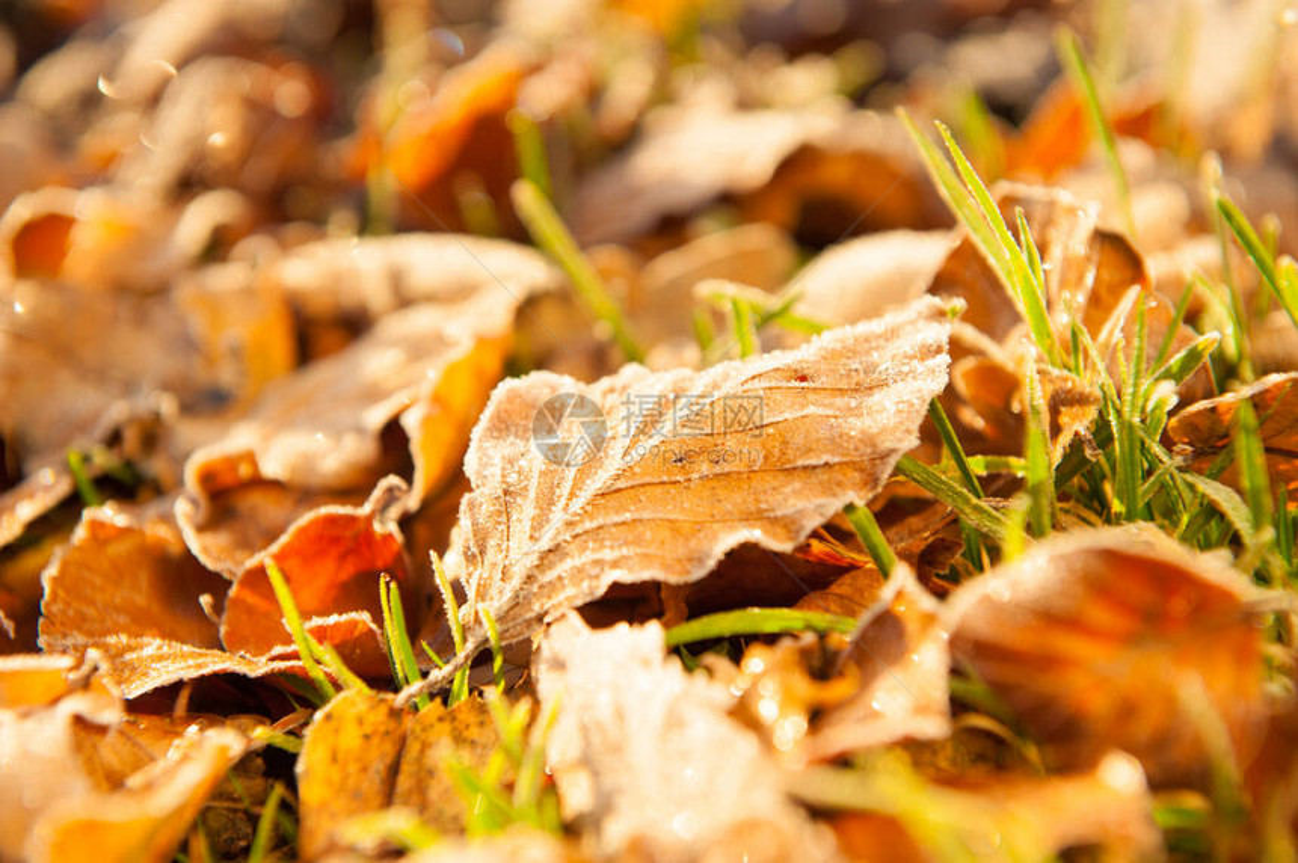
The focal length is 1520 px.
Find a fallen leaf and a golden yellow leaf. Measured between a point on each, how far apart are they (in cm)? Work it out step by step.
Fallen leaf: pixel (682, 468), depth ≈ 20.3 cm
Golden yellow leaf: pixel (1119, 649), depth ≈ 17.1 cm
Difference in the image plane ≈ 5.2 cm
Depth difference = 20.3 − 17.1 = 3.2 cm
Distance = √(difference in the image plane² + depth difference²) = √(5.2² + 3.2²) = 6.1 cm
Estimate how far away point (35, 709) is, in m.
0.187
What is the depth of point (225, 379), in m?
0.294
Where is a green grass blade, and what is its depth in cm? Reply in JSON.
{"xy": [1096, 118], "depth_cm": 25.9}
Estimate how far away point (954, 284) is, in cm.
24.1
